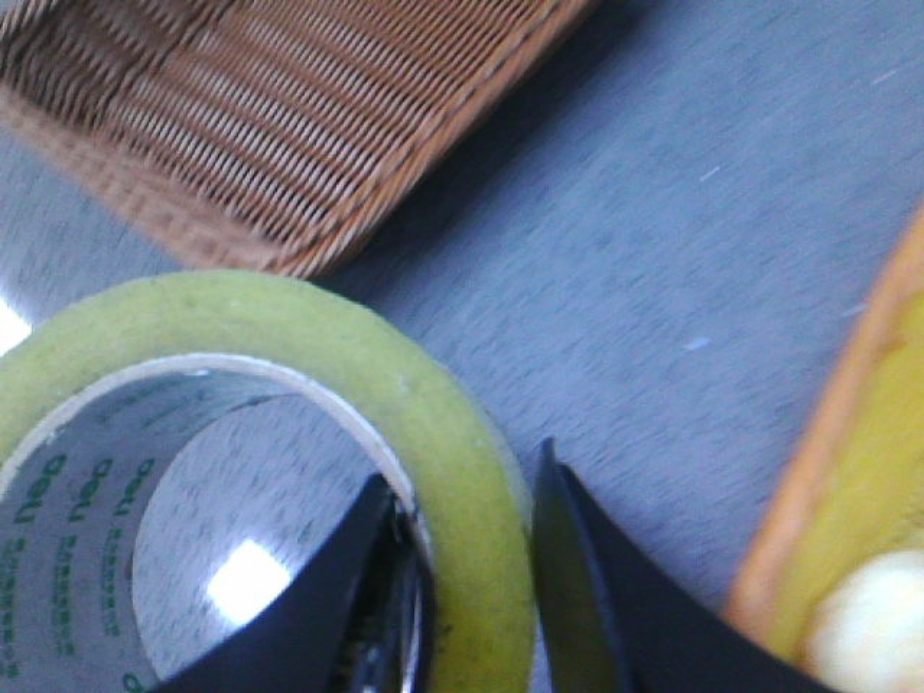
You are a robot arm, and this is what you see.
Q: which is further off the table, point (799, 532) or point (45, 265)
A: point (799, 532)
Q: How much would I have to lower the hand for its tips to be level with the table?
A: 17.1 cm
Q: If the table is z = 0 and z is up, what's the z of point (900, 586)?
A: 6.4 cm
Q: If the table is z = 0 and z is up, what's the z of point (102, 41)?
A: 3.7 cm
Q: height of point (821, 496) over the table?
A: 5.3 cm
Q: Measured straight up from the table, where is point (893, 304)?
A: 5.8 cm
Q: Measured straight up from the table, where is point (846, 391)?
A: 6.1 cm
